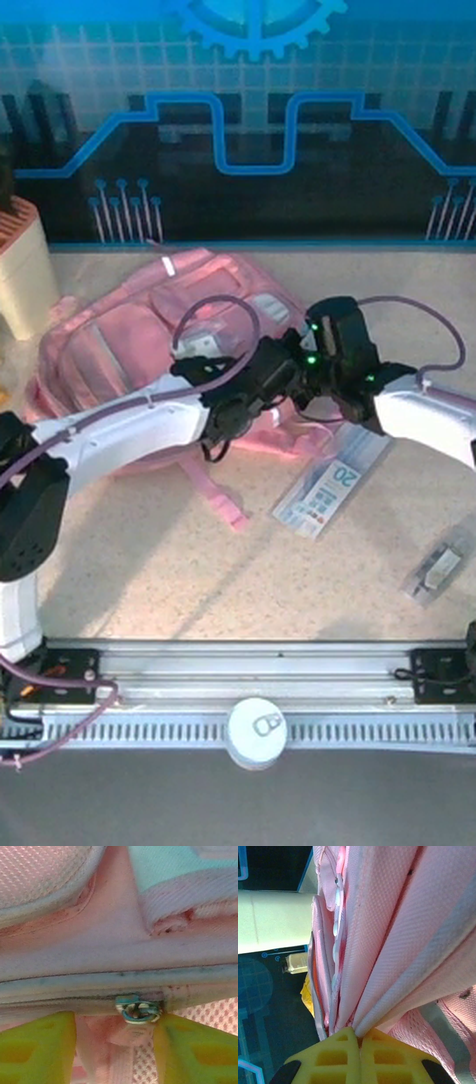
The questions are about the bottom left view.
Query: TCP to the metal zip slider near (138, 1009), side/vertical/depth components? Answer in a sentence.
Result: The TCP reaches the metal zip slider near (138, 1009) after a tool-frame translation of 0.008 m to the right, 0.012 m up and 0.004 m back.
